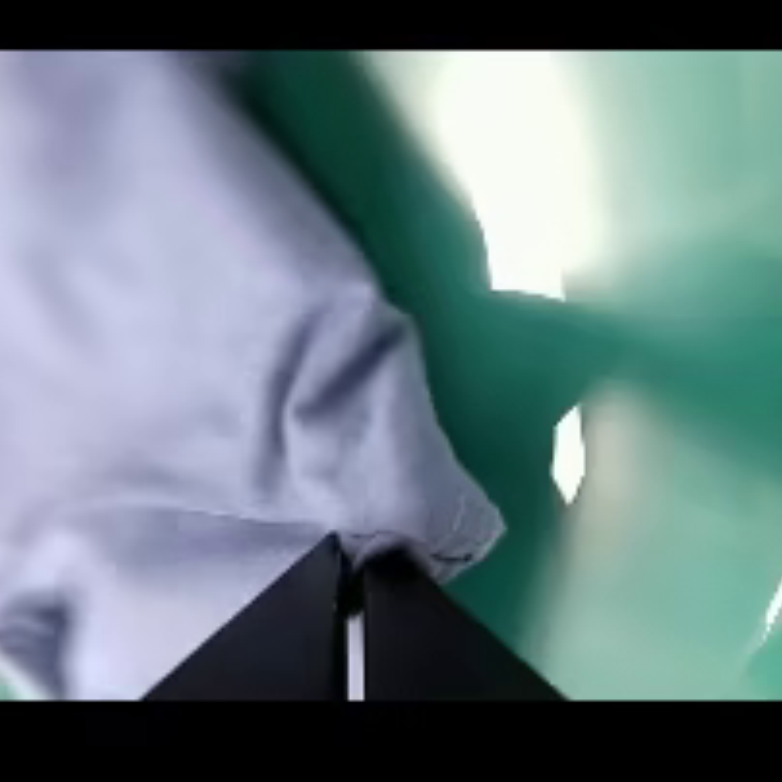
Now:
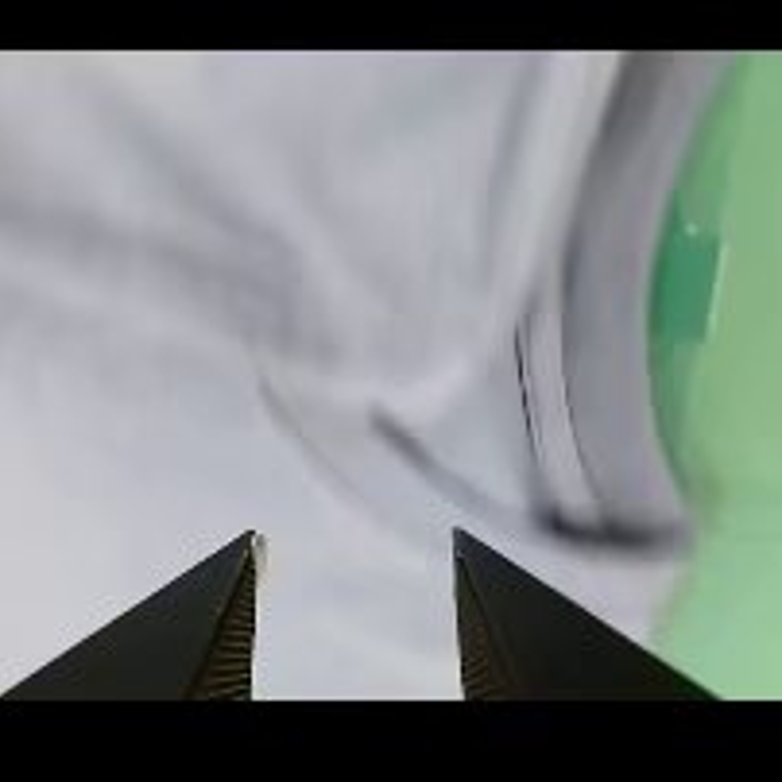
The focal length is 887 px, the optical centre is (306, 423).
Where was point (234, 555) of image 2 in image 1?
on the gripper
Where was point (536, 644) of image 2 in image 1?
on the gripper
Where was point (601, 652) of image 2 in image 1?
on the gripper
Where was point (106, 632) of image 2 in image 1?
on the gripper
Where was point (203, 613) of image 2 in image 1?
on the gripper
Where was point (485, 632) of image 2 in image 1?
on the gripper
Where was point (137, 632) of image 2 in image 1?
on the gripper
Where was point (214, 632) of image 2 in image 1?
on the gripper
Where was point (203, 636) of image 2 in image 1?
on the gripper
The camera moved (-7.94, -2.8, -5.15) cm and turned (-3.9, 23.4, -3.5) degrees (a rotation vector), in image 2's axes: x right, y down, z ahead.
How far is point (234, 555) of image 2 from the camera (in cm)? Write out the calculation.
In image 1: it moves with the camera, so can't triangulate
Depth ≈ 15.4 cm
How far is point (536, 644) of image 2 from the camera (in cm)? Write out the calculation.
In image 1: it moves with the camera, so can't triangulate
Depth ≈ 12.1 cm
